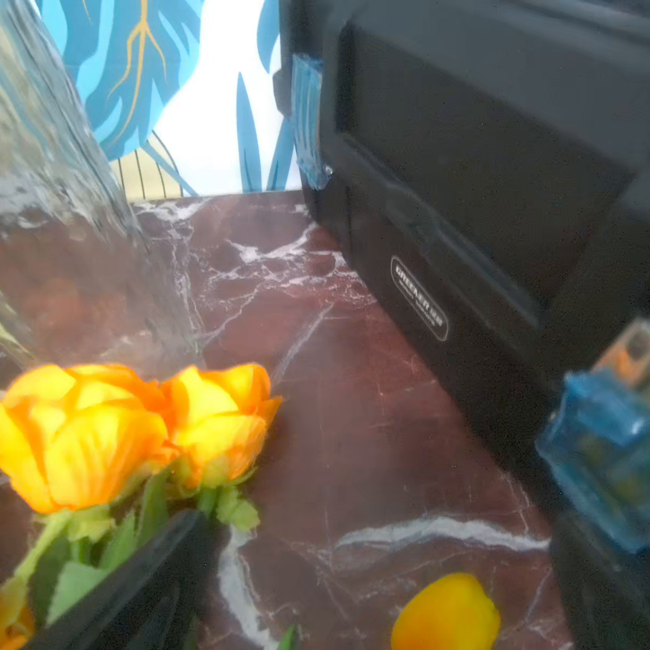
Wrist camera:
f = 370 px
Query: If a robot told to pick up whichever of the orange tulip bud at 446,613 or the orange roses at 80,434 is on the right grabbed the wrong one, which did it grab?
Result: The orange roses.
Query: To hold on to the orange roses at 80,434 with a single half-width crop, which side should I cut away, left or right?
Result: Right.
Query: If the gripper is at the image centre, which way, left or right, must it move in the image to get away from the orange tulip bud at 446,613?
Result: Left.
